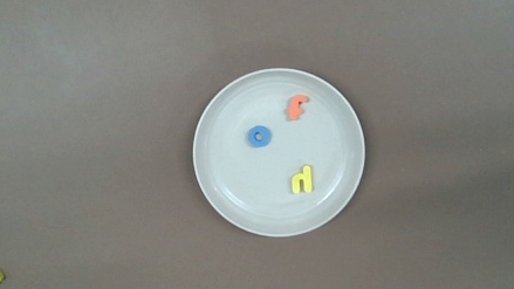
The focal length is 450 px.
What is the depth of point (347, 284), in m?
0.58
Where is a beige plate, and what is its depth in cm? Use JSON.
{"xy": [245, 191], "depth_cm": 55.5}
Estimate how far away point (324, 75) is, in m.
0.53
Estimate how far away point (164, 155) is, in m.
0.56
